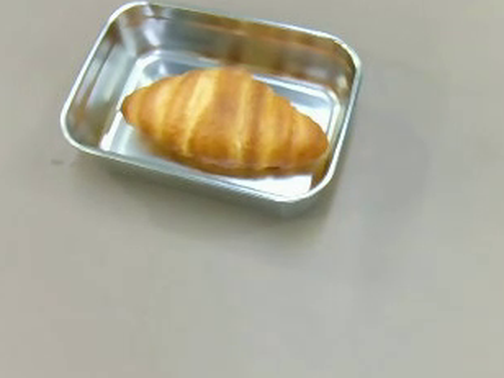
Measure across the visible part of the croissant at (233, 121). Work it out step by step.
True span ≈ 12.9 cm
Edges: (130, 121), (313, 121)
Span in the image = 313 − 130 = 183 px
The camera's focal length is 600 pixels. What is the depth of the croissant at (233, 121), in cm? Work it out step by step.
Depth = focal length × true span ÷ span in the image = 600 × 12.9 ÷ 183 = 42.3 cm
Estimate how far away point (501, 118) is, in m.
0.425
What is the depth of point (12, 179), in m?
0.429
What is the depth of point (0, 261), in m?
0.412
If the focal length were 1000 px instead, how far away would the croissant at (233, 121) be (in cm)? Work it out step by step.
Depth = focal length × true span ÷ span in the image = 1000 × 12.9 ÷ 183 = 70.5 cm
